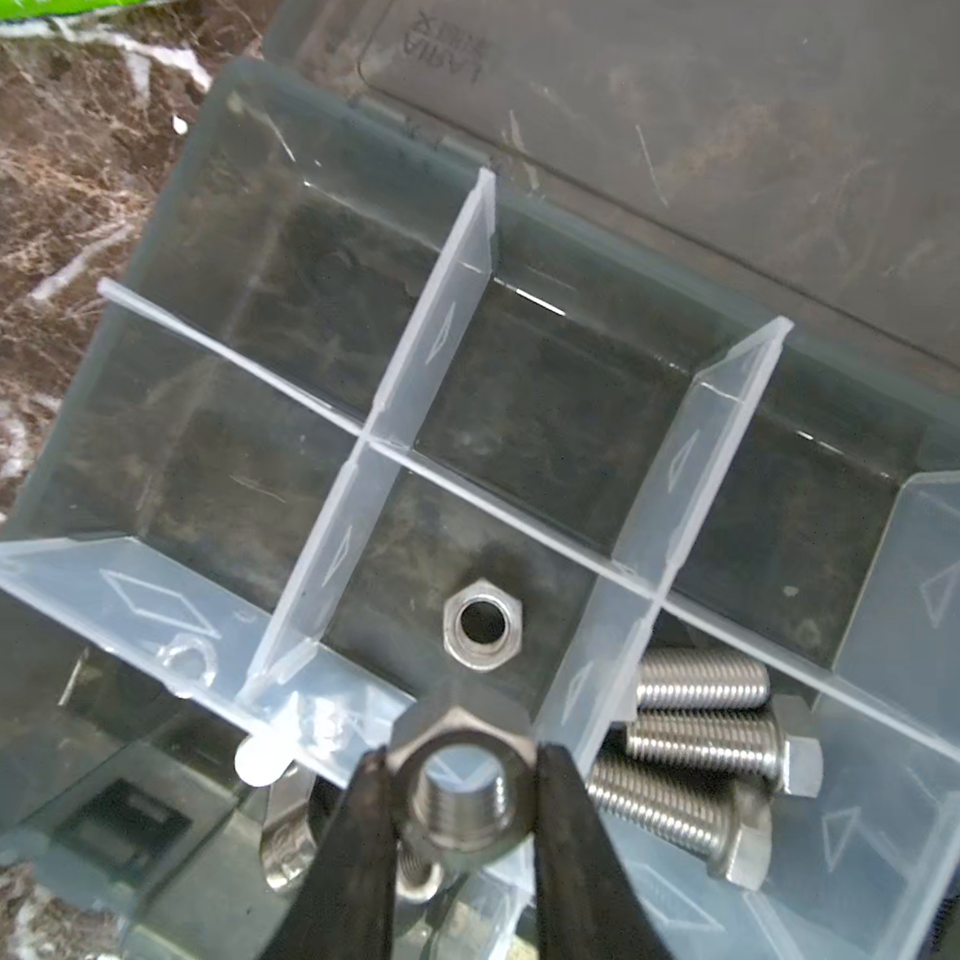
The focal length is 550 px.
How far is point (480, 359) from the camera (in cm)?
17.7
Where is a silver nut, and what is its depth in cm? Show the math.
Pixel: (464, 819)
Edges: (392, 776), (533, 776)
Apparent size = 533 − 392 = 141 px
True size ≈ 2.2 cm
Distance from the camera = focal length × true size / apparent size = 550 × 2.2 / 141 = 8.6 cm
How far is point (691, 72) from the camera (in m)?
0.18
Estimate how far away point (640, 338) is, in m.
0.17
